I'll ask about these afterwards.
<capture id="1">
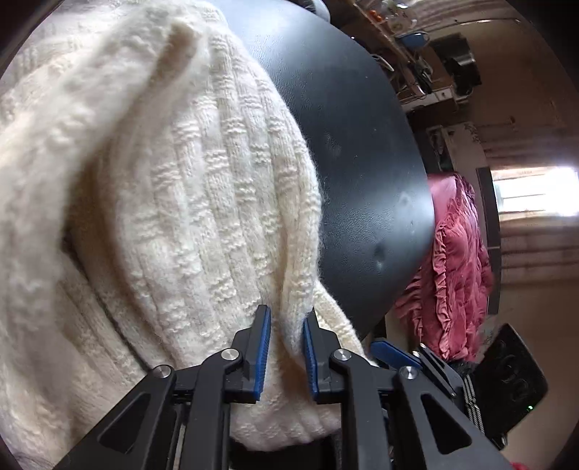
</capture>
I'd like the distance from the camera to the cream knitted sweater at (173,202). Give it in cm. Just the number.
8.8
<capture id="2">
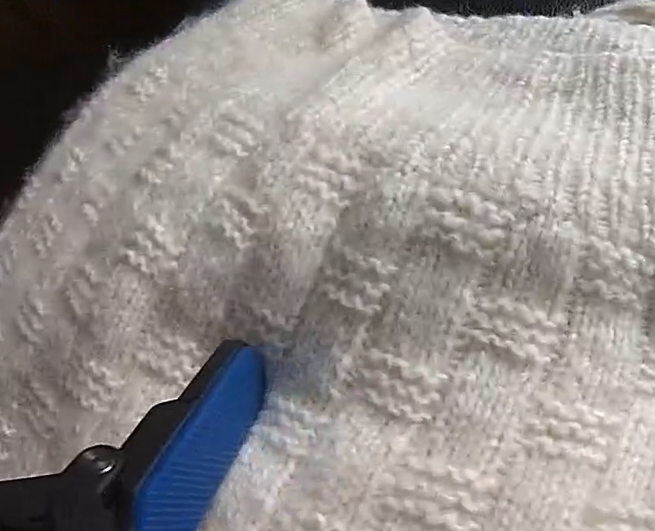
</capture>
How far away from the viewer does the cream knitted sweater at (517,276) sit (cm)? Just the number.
11.0
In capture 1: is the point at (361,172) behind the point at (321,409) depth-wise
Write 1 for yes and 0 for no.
1
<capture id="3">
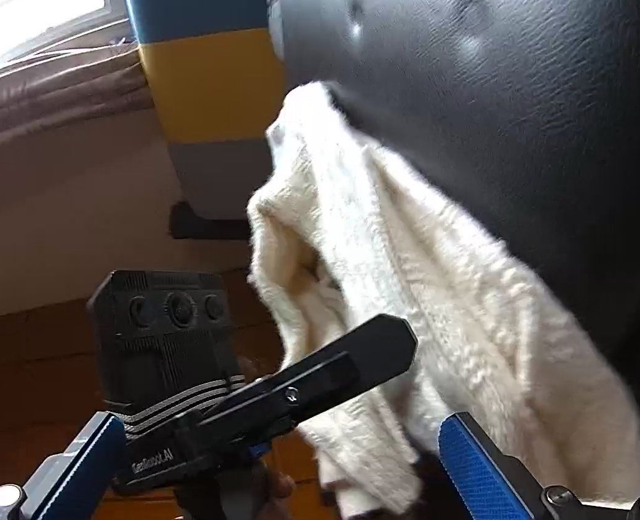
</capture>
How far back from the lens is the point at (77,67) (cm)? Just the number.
94.7
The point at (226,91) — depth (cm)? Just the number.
105.2
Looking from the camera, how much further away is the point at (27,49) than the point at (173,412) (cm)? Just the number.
82.9
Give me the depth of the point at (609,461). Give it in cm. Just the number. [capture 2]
8.9
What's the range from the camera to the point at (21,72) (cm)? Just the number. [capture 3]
87.8
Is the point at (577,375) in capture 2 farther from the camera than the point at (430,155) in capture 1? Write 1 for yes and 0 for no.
0
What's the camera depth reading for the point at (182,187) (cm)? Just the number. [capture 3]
134.6
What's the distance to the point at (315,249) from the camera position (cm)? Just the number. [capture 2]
12.8
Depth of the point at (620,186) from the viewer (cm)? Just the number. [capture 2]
10.9
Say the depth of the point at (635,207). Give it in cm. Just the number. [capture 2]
10.5
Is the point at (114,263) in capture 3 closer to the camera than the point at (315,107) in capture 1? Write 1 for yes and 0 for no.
0
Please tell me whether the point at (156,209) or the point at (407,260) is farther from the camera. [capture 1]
point at (407,260)
